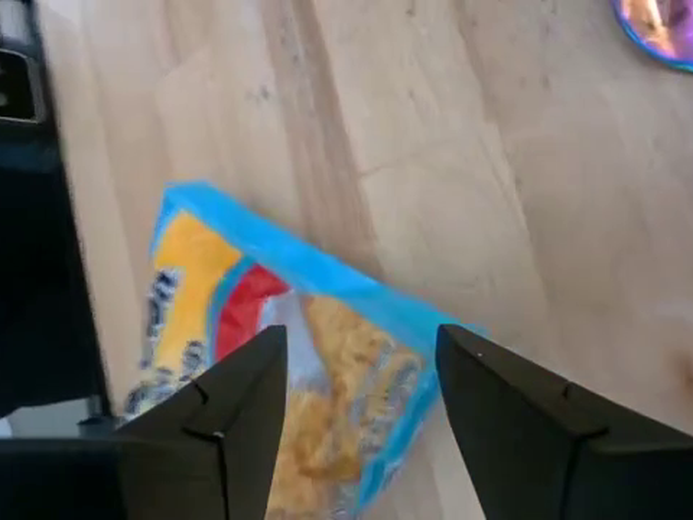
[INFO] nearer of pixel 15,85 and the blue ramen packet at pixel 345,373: The blue ramen packet at pixel 345,373.
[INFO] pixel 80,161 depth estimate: 25 cm.
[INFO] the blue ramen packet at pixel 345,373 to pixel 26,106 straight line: 24 cm.
